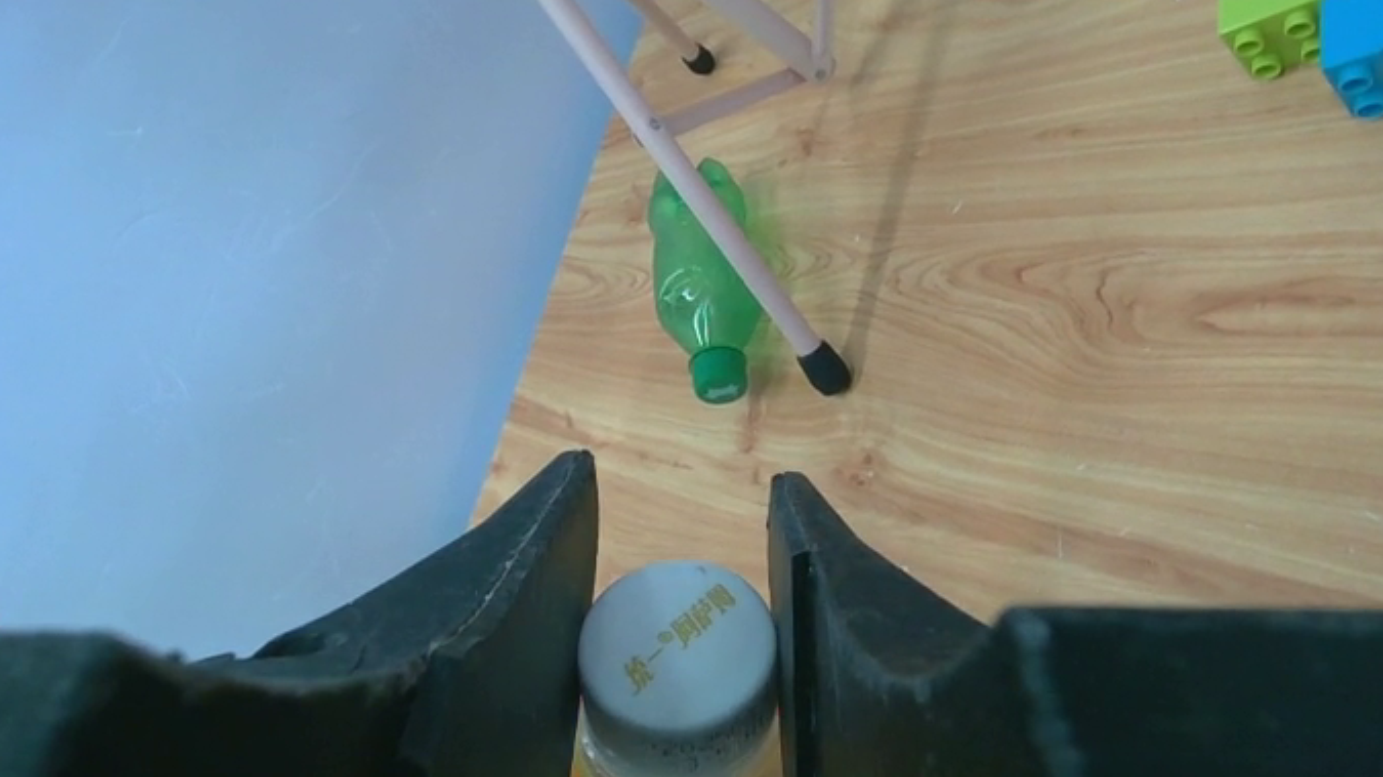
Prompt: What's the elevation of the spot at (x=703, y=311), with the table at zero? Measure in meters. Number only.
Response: 0.044

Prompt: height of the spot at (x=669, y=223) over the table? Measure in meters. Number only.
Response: 0.057

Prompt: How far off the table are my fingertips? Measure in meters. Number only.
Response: 0.221

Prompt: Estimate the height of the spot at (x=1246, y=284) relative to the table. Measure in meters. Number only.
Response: 0.000

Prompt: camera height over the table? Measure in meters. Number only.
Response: 0.309

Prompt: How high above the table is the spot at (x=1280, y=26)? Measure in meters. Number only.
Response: 0.025

